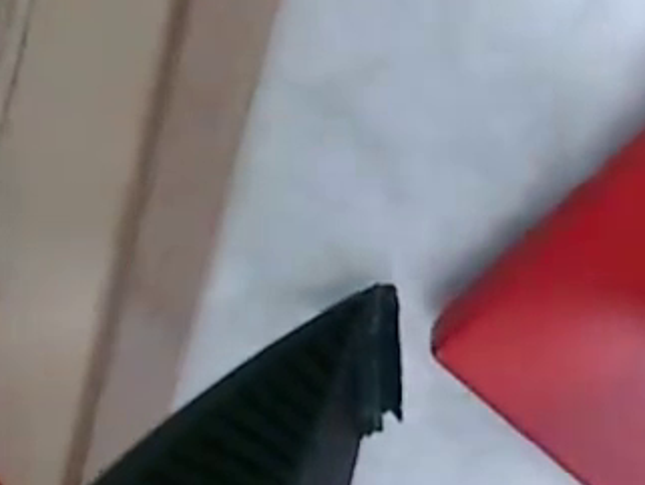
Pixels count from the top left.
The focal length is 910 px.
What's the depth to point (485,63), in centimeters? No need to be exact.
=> 12
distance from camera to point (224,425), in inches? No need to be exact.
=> 4
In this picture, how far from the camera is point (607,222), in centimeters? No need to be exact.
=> 12
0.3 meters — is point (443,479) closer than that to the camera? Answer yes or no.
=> Yes.
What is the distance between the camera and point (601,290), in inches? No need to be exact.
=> 5
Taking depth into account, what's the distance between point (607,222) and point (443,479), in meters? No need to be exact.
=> 0.06
